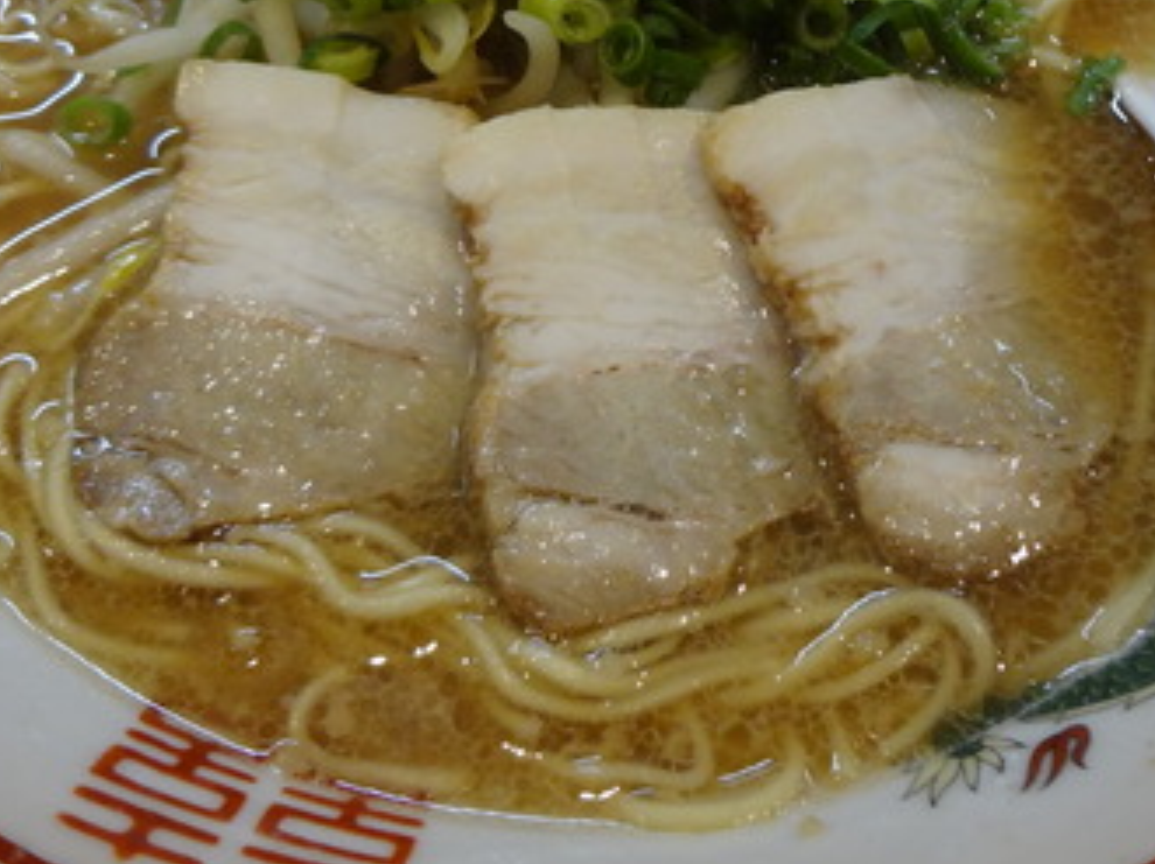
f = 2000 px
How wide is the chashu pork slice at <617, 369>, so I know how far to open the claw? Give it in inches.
1.3 in or so.
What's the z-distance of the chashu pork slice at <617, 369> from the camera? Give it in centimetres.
About 20.9 cm from the camera.
